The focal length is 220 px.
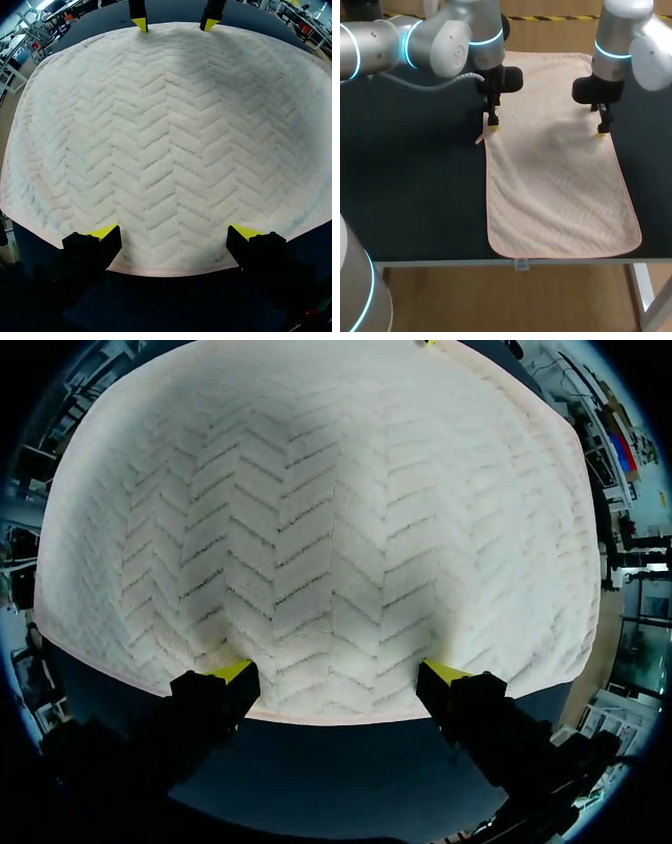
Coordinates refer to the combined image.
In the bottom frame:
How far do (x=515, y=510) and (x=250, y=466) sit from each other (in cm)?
16.7

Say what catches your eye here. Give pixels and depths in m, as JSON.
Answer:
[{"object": "towel", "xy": [316, 519], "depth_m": 0.100}]

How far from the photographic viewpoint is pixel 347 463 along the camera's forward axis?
0.10 m

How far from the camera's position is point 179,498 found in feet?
0.31

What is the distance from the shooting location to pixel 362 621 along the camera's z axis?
0.10 metres

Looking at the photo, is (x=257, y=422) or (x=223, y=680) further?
(x=257, y=422)

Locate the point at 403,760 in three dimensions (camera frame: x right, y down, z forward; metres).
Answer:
(0.042, 0.116, 0.113)

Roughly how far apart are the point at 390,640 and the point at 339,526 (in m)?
0.06

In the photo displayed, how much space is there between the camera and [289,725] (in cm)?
10.6

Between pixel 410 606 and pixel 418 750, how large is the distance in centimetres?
10.2

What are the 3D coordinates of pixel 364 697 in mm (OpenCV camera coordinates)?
(12, 55, 104)

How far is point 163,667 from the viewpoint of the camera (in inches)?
3.78

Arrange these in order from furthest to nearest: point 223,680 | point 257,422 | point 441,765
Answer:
1. point 441,765
2. point 257,422
3. point 223,680

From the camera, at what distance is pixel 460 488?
4.12 inches

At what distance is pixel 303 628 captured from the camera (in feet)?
0.33

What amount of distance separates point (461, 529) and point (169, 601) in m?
0.17

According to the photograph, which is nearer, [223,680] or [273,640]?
[223,680]

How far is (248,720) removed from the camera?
0.343 feet
